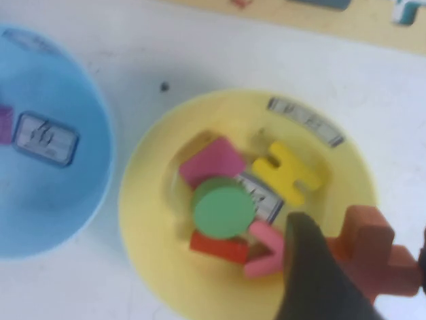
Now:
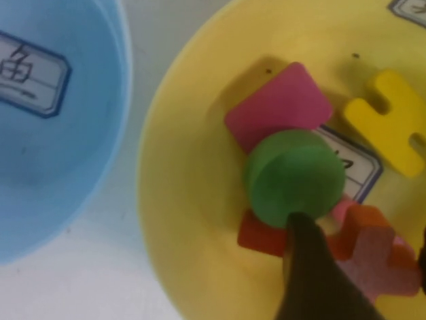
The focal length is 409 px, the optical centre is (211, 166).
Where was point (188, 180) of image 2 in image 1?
[155, 209]
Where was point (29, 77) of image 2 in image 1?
[51, 141]
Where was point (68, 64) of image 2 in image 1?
[77, 133]
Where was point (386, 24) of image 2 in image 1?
[272, 115]
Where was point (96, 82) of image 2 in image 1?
[96, 144]
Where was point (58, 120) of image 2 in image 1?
[70, 169]
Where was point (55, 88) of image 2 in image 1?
[68, 148]
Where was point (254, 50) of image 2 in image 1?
[196, 127]
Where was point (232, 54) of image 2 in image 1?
[181, 132]
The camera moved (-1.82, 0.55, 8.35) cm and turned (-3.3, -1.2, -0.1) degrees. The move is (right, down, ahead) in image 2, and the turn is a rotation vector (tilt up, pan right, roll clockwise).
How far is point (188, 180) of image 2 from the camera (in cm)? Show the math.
Same point in image 1: (155, 209)
Lens distortion: small
Without the rotation = (155, 209) rotated by (3.3, 1.2, 0.1) degrees = (164, 185)
Disparity in x = 164 − 188 = -24 px
Pixels from centre = 164 − 211 = -47 px
Depth = (focal length × move right − pixels from centre × move ahead) / disparity = (409 × (-1.82) − (-47) × 8.35) / (-24) = (-744.38 − (-392.45)) / (-24) = -351.93 / (-24) = 14.7 cm
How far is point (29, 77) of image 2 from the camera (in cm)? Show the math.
Same point in image 1: (51, 141)
Lens distortion: small
Without the rotation = (51, 141) rotated by (3.3, 1.2, 0.1) degrees = (60, 117)
Disparity in y = 117 − 77 = 40 px
Pixels from centre = 117 − 166 = -49 px
Depth = (focal length × move down − pixels from centre × move ahead) / disparity = (409 × 0.55 − (-49) × 8.35) / 40 = (224.95 − (-409.15)) / 40 = 634.1 / 40 = 15.9 cm
